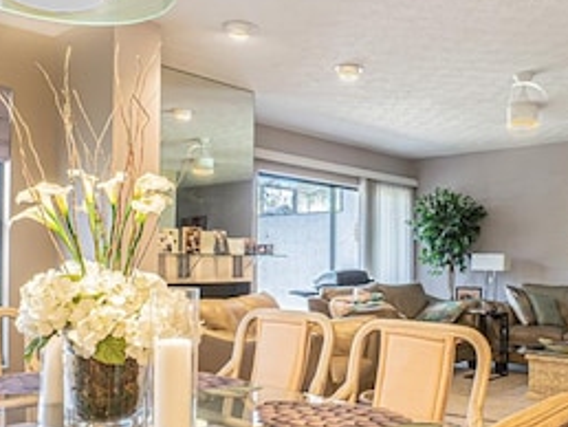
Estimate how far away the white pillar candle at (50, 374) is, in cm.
166.9
